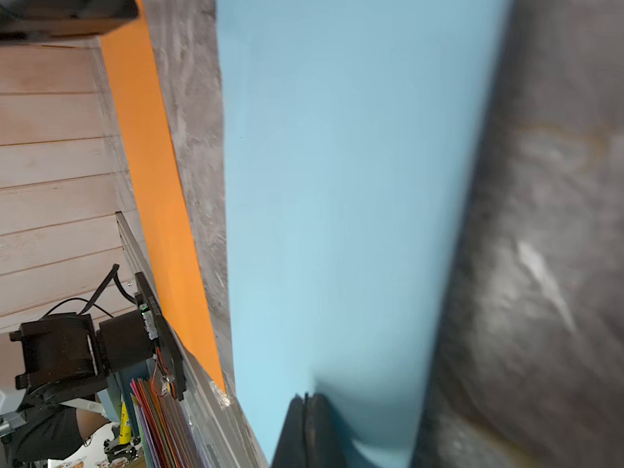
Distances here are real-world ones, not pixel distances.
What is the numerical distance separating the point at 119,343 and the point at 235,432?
0.224 metres

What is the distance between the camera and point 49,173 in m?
0.562

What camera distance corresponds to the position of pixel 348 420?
10.3cm

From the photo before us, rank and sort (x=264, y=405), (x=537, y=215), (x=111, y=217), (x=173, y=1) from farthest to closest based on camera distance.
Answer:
1. (x=111, y=217)
2. (x=264, y=405)
3. (x=173, y=1)
4. (x=537, y=215)

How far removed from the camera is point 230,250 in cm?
14.9

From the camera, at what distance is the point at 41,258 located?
1.969 ft

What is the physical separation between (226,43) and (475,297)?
0.323ft

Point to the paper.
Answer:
(347,166)

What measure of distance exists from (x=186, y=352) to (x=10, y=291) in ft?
1.542

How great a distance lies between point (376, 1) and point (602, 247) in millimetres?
47

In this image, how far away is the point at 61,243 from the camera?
610mm

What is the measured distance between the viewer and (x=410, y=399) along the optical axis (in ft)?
0.267

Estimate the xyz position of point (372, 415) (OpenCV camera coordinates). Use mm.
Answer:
(17, 48, 94)

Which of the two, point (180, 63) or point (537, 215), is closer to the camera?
point (537, 215)

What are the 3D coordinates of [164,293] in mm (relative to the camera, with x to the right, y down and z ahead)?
(-155, 58, 350)

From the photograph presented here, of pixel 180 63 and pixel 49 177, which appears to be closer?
pixel 180 63

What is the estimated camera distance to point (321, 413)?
84mm

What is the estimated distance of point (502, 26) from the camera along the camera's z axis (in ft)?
0.150
